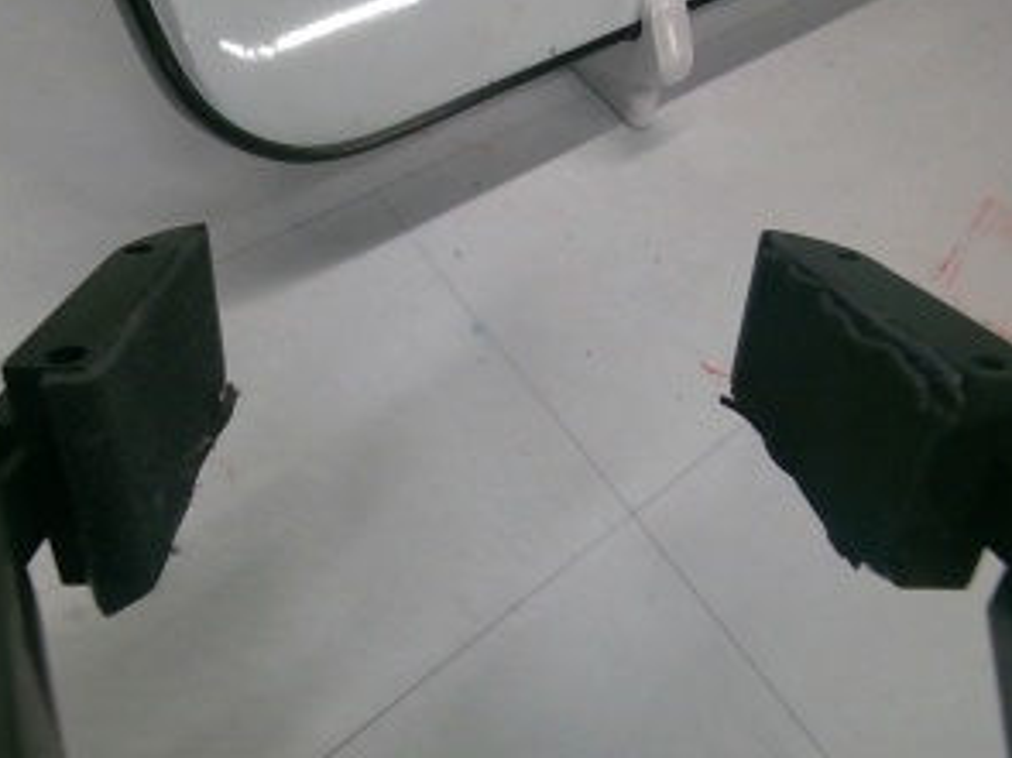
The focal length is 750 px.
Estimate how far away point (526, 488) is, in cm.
14.8
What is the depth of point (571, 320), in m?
0.169
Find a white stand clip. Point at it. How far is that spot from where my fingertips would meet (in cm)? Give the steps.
Where the fingertips would meet: at (468, 314), depth ≈ 10.8 cm
White stand clip: at (629, 70), depth ≈ 18.7 cm
Ahead = object depth - fingertip depth = 18.7 - 10.8 = 7.9 cm
Right of the fingertips ≈ 4.4 cm
Down from the fingertips ≈ -6.5 cm
Distance = √(ahead² + right² + down²) = √(7.9² + 4.4² + (-6.5)²) = 11.1 cm
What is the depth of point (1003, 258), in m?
0.202
